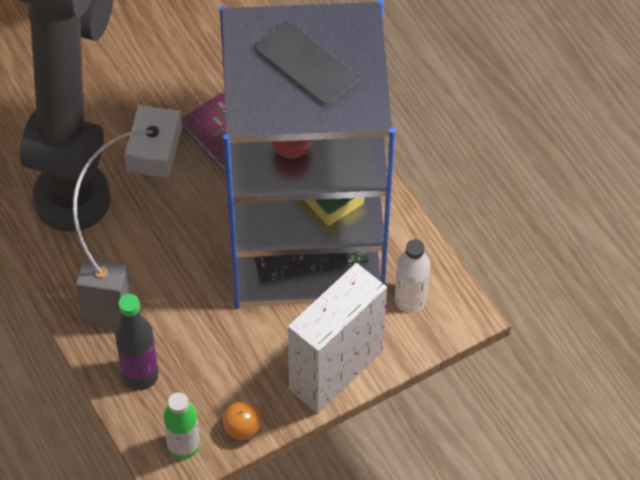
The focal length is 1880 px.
I want to know how far the phone at (306, 63) is from the camera. (in m)
Around 2.80 m
What depth does the camera see the box at (336, 338) at, in m?
Around 2.89 m
Less than 5 m between the lens and the bottle at (412, 277)? True or false?
True
